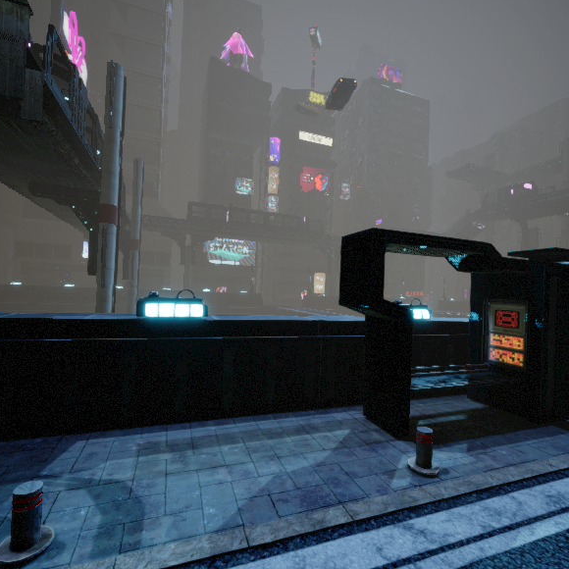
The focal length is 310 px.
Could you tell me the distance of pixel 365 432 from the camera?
6.02 meters

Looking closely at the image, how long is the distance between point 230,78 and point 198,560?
230ft

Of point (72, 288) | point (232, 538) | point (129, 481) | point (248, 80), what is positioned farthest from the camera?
point (248, 80)

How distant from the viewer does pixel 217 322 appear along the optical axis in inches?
255

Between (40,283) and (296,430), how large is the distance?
61916 millimetres

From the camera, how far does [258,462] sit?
4.81m

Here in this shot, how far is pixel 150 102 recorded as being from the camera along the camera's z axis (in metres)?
58.4

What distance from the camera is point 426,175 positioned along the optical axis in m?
75.6

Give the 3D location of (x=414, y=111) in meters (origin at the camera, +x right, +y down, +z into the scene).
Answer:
(30.85, -41.08, 74.48)

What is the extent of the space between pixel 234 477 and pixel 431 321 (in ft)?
20.9

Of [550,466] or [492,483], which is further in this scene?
[550,466]

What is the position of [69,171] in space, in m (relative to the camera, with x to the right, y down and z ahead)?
(-10.53, -5.55, 15.46)

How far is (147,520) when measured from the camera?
354 cm

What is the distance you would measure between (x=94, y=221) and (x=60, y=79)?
54.4 metres

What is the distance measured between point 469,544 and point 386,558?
3.26 ft

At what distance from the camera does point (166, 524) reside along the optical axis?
3493mm

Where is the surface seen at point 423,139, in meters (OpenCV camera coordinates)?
(33.20, -34.59, 74.99)

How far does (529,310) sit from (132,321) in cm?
836

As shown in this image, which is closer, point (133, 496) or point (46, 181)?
point (133, 496)

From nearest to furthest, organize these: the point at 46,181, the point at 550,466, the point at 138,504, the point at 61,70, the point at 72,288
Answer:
1. the point at 138,504
2. the point at 550,466
3. the point at 61,70
4. the point at 46,181
5. the point at 72,288

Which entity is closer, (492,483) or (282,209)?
(492,483)

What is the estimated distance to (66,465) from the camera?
179 inches

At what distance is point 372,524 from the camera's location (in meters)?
3.64
